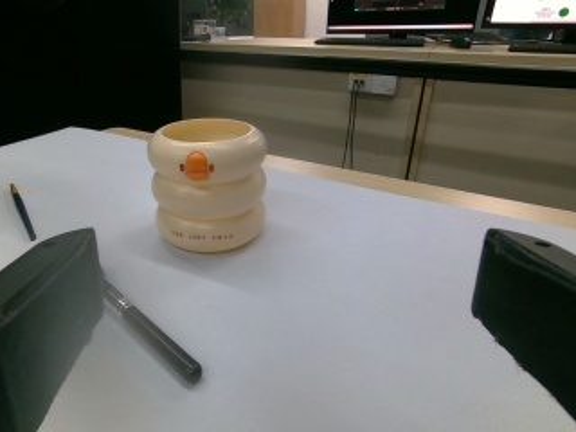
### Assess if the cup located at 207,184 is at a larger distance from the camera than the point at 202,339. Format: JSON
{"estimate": true}

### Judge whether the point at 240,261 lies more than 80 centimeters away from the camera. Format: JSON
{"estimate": false}

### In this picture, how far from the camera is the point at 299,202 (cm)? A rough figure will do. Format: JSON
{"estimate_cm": 44}

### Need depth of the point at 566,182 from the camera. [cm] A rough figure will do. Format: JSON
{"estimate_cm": 140}

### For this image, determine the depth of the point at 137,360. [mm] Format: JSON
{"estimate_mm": 231}

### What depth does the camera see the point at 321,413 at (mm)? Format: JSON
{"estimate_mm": 210}

